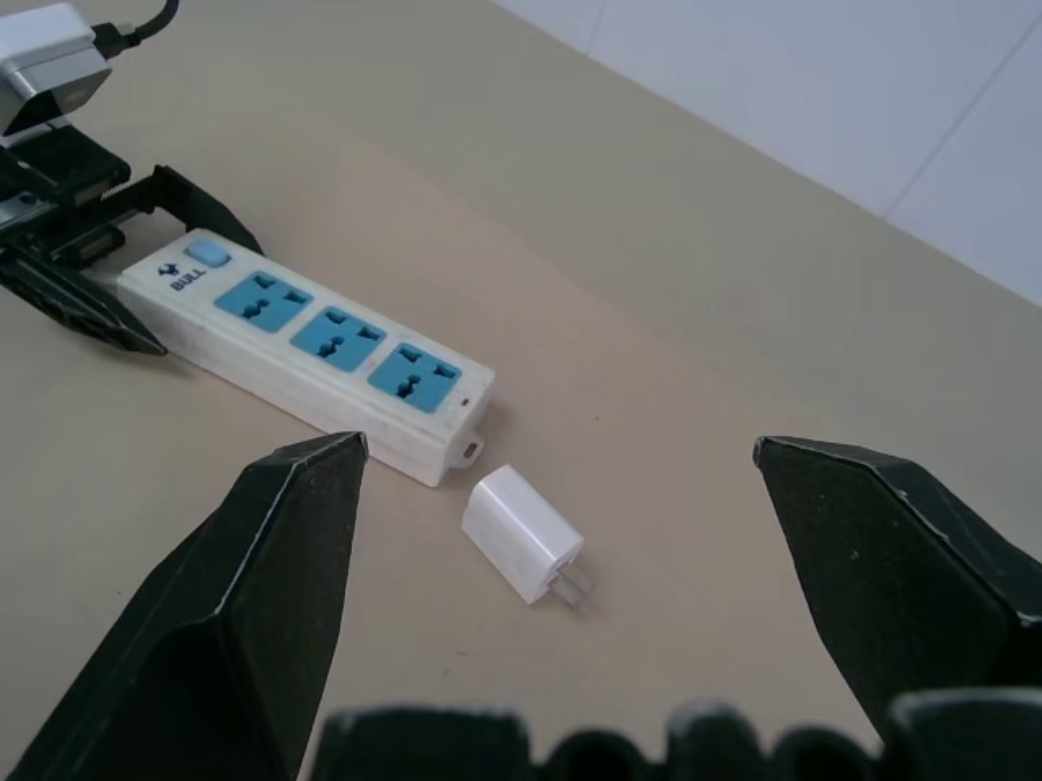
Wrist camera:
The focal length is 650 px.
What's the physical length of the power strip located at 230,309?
Approx. 17.5 cm
